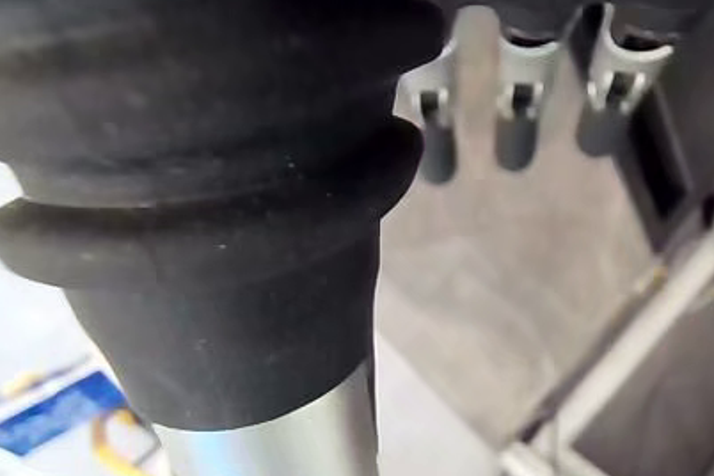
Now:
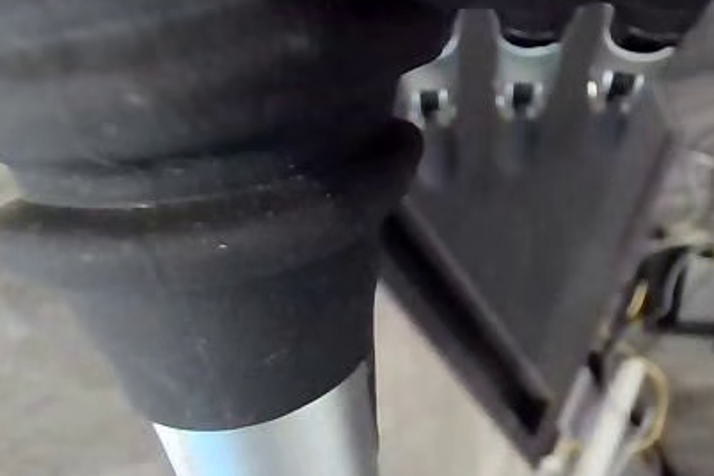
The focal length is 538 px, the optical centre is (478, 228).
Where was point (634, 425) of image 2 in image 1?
out of view
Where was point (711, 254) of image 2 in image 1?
out of view
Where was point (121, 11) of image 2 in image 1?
on the gripper
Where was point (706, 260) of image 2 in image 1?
out of view
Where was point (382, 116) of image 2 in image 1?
on the gripper
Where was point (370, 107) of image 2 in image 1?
on the gripper
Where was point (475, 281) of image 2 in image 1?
hidden
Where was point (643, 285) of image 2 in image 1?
out of view
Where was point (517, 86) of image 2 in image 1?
on the gripper
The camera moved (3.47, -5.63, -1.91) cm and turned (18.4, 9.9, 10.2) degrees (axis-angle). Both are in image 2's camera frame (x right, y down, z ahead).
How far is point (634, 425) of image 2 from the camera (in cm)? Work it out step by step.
Same point in image 1: out of view, so can't triangulate
Depth by eye ≈ 109.0 cm
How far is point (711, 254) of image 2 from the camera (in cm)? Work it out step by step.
Same point in image 1: out of view, so can't triangulate
Depth by eye ≈ 86.1 cm
